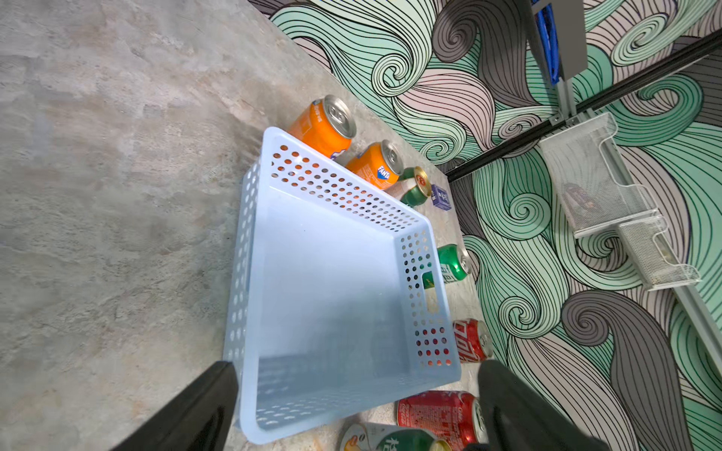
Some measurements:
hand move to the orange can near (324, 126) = Left 1.4 inches, then up 2.2 inches, then forward 9.6 inches
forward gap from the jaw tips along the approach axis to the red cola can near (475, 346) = 8.4 inches
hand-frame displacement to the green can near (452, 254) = Right 6.7 inches, then down 6.0 inches, then forward 12.6 inches
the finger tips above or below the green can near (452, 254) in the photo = Below
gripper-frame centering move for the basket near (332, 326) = Left 1.2 inches, then down 6.6 inches
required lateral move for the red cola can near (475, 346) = Right
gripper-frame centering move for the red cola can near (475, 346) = Right 7.3 inches, then down 9.6 inches
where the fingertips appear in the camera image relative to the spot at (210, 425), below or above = Above
